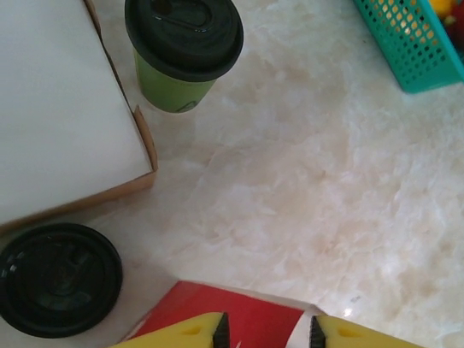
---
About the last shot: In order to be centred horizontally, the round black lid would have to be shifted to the right.
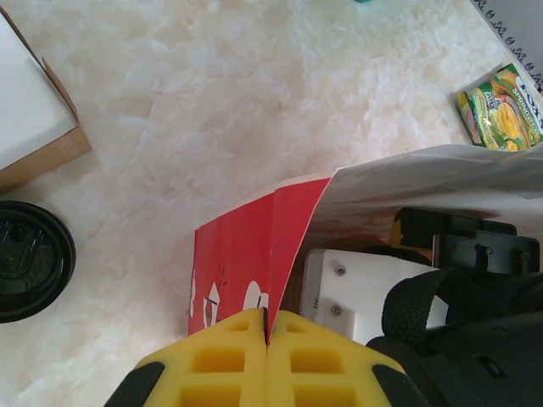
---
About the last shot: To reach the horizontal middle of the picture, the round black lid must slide right.
